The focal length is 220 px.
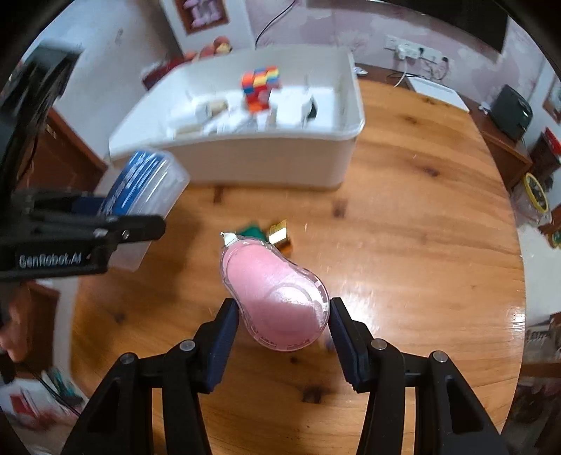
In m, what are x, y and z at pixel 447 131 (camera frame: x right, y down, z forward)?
(0.264, -0.187, 0.237)

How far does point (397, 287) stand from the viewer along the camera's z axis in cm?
17.5

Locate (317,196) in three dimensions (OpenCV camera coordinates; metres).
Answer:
(0.035, -0.052, 0.216)

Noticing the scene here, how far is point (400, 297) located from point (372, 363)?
0.126m

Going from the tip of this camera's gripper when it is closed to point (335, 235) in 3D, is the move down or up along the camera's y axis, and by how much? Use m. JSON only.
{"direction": "up", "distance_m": 0.048}

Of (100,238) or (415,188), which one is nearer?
(100,238)

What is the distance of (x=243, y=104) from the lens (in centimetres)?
29.5

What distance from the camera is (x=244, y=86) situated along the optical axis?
231mm

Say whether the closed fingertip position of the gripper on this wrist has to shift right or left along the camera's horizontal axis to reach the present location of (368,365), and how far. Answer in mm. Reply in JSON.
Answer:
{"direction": "right", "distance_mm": 30}

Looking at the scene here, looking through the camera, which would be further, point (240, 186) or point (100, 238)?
point (240, 186)

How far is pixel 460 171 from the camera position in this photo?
0.209 metres

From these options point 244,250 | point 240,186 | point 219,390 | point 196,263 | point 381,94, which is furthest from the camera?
point 381,94

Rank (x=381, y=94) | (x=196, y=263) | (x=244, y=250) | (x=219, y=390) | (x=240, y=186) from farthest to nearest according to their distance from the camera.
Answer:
(x=381, y=94) > (x=240, y=186) > (x=196, y=263) > (x=219, y=390) > (x=244, y=250)

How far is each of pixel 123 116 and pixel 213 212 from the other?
209.6 cm

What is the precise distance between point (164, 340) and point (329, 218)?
207 millimetres

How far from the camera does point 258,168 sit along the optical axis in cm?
18.9

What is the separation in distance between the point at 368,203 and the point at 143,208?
199mm

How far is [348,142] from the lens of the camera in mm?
141

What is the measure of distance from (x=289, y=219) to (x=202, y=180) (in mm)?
109

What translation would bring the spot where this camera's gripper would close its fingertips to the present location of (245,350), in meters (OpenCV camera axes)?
(-0.034, 0.054, 0.043)

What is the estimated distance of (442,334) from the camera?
15.1cm

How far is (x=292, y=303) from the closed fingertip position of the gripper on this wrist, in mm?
27

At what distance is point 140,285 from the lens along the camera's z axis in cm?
20.6

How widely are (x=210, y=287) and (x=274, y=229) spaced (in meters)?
0.084

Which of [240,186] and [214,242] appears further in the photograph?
[240,186]

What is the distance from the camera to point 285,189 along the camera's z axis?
0.733ft

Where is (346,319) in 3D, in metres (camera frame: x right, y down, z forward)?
(0.028, 0.033, 0.091)
